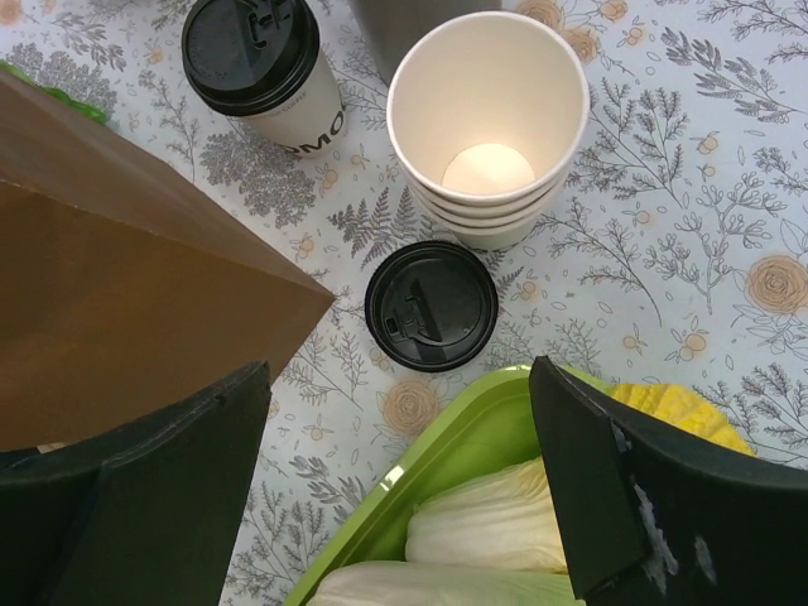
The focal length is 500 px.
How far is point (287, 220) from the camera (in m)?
0.409
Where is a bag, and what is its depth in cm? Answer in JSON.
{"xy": [126, 278], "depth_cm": 19.3}
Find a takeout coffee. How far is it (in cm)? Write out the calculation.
Position in the image: (259, 62)
Edges: (186, 76), (333, 76)
Size in pixels = 333 - 186 = 147 px
Physical size ~ 9.4 cm
Depth = focal length * physical size / size in pixels = 500 * 9.4 / 147 = 32.0 cm
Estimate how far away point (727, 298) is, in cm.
33.3
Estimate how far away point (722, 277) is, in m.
0.335
